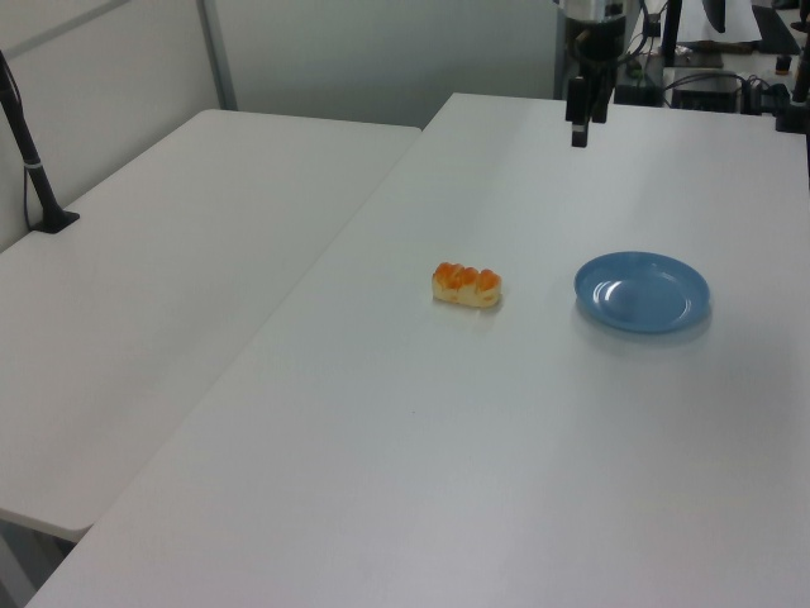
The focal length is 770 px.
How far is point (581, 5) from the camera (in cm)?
98.7
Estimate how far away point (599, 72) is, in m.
1.056
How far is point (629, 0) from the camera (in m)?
0.995
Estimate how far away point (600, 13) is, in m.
0.984
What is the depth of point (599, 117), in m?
1.148
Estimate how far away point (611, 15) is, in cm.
98.7
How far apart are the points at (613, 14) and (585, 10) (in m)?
0.036
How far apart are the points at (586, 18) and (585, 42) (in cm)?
3.3
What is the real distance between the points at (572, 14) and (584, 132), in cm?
15.6
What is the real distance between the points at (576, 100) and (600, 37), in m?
0.084
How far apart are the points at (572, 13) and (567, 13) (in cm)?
1.1
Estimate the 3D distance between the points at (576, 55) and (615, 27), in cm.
6.0
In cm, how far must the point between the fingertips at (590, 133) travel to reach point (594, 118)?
4.5
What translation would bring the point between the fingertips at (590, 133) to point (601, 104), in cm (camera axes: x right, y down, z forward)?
2.0, -4.6, 1.4
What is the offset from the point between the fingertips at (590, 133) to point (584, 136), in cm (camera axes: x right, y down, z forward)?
-2.0, 1.4, -4.8
